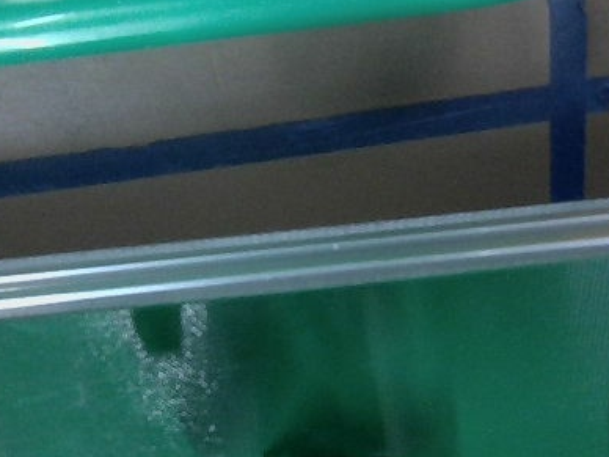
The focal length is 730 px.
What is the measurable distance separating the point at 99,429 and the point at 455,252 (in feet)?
0.280

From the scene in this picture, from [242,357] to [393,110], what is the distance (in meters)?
0.086

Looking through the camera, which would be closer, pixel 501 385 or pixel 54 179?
pixel 501 385

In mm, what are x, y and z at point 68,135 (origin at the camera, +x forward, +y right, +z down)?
(202, -64, -25)

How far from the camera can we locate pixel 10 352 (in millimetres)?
150

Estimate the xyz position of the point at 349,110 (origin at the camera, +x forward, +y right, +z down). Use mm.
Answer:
(202, 12, -32)

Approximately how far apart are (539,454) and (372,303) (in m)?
0.055

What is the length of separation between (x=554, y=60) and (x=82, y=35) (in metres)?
0.121

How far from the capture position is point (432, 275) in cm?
14.6

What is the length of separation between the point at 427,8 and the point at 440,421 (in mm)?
90

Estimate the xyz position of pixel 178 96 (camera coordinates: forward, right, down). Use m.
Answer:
(0.199, -0.034, -0.035)

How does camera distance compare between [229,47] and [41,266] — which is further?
[229,47]

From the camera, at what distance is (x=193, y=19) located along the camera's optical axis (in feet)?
0.530

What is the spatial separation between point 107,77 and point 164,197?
35mm

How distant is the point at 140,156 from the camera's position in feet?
0.670

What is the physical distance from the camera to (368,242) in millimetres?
152

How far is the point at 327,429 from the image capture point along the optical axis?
0.523ft

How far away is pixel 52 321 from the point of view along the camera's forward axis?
5.82 inches

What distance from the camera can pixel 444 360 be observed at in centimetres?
15.4

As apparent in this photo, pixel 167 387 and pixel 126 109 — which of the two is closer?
pixel 167 387

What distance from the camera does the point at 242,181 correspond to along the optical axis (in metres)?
0.208
